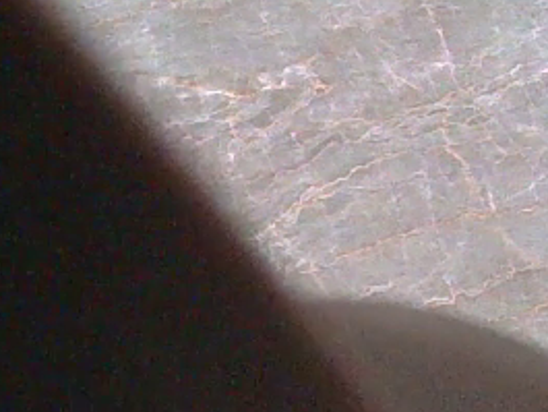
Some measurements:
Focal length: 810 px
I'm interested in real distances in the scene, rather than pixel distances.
distance from point (435, 139) to point (245, 232) is roughly 9.0 centimetres
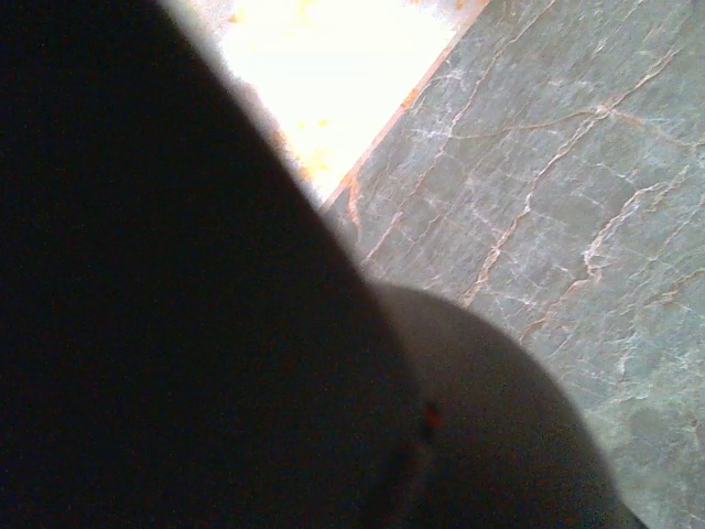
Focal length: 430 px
distance from point (328, 123) to point (577, 71) is roughly 14.3 centimetres
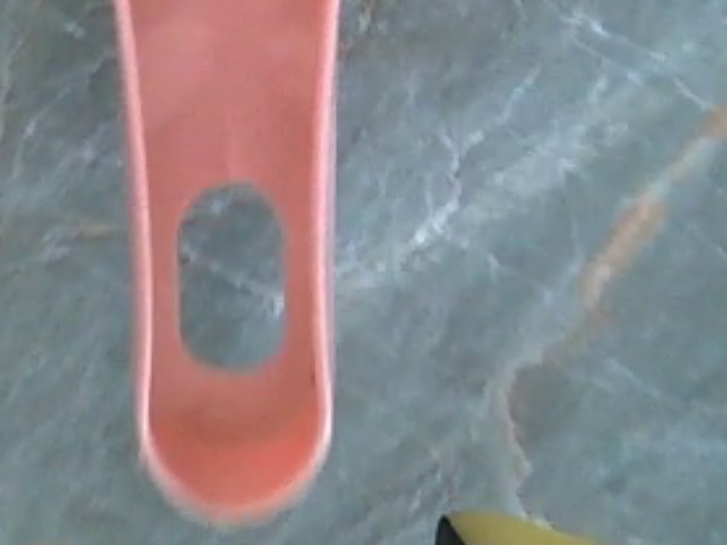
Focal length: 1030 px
distance from point (74, 254) to point (92, 376) is roughly 2.3 centimetres
